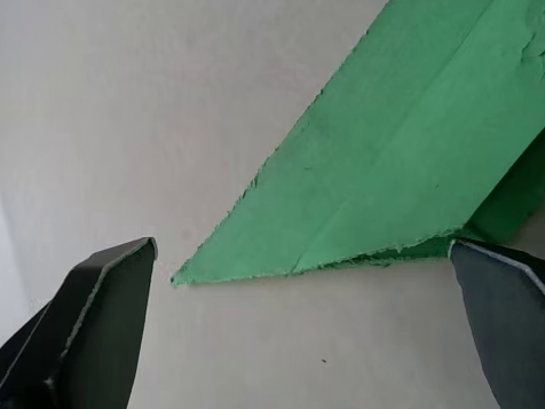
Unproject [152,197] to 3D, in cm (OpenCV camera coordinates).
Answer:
(-4.8, -0.3, 17.9)

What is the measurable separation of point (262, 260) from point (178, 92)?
0.087 meters

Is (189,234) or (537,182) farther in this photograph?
(189,234)

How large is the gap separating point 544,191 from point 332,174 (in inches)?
2.17

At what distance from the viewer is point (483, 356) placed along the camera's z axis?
0.287 ft

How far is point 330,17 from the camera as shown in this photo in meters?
0.155

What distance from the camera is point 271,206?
0.474 ft

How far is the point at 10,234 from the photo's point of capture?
22.9 cm

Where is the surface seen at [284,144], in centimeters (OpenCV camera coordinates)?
(0.4, -1.9, 14.7)

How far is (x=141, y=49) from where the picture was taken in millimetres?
210

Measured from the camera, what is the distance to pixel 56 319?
0.065 m

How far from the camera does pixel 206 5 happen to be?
0.632 ft

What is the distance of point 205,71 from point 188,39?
0.072ft

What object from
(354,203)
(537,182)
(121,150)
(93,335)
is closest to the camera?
(93,335)

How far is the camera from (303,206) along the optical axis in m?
0.137

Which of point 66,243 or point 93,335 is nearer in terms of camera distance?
point 93,335

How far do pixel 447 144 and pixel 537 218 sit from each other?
1.06 inches

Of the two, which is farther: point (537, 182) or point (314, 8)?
point (314, 8)

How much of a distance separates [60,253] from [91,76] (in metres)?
0.091

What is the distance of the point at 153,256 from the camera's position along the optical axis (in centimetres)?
10.7

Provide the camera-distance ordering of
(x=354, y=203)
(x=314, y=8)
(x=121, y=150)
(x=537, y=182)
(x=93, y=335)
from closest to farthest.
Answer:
1. (x=93, y=335)
2. (x=537, y=182)
3. (x=354, y=203)
4. (x=314, y=8)
5. (x=121, y=150)

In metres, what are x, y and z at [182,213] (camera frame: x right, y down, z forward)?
(-0.034, 0.003, 0.168)
